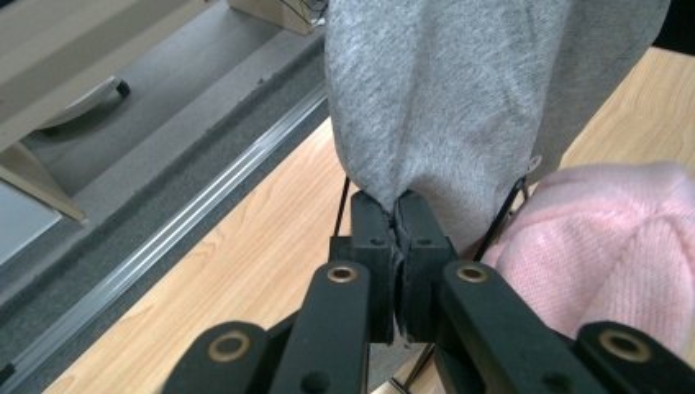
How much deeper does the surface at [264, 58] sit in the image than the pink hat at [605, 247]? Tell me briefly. Estimated 55 in.
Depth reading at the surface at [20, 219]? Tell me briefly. About 41 in.
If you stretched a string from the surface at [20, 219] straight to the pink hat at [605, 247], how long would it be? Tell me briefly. Somewhere around 56 in.
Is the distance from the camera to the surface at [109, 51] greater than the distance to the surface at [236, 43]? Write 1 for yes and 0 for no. 0
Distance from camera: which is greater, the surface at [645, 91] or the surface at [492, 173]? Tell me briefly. That's the surface at [645, 91].
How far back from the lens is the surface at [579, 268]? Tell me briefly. Around 5 in.
